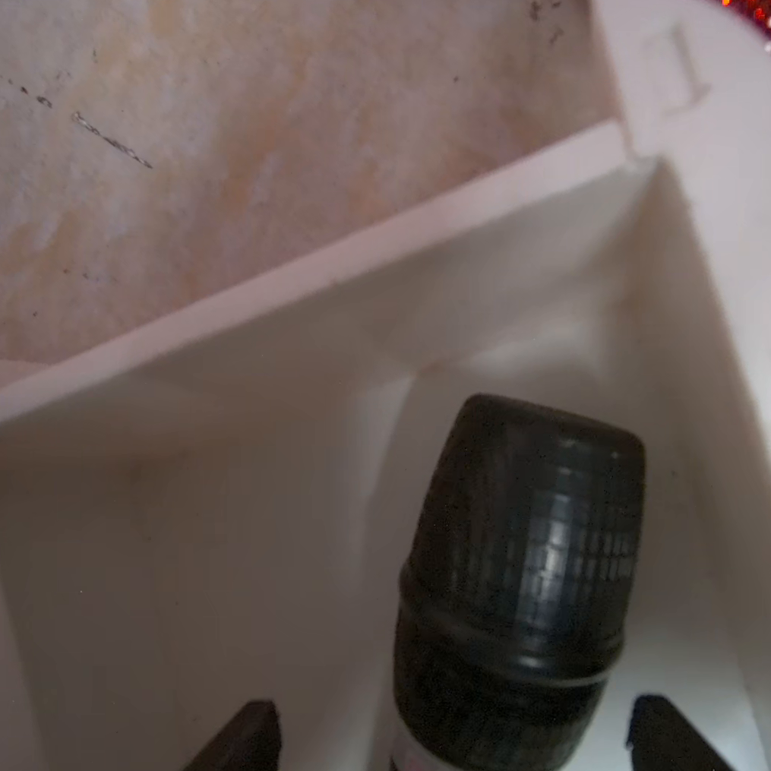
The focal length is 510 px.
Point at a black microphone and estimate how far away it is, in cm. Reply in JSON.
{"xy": [514, 567], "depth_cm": 8.2}
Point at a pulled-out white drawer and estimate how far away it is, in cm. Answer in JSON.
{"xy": [766, 378], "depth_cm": 5.6}
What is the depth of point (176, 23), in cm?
16.6
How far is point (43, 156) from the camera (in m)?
0.18
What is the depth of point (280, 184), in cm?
15.5
